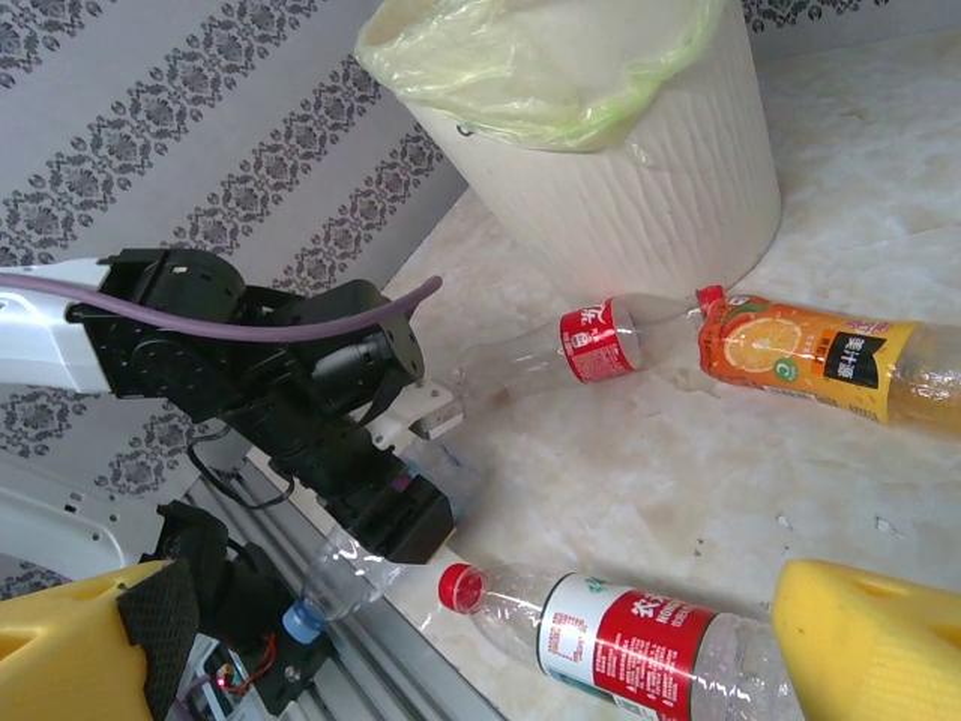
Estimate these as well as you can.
If the image is cropped to the columns between its left edge and the orange juice bottle at <889, 371>'s center, is the red-and-white bottle at <668, 660>'s center inside the crop? Answer: Yes
From the camera's view, which of right or left makes the statement 'the red-and-white bottle at <668, 660> lies to the ___ of the orange juice bottle at <889, 371>' untrue? Answer: Right
With y growing downward, would a filter keeping objects whose y is greater than the y of the red-and-white bottle at <668, 660> keep the orange juice bottle at <889, 371>? Answer: No
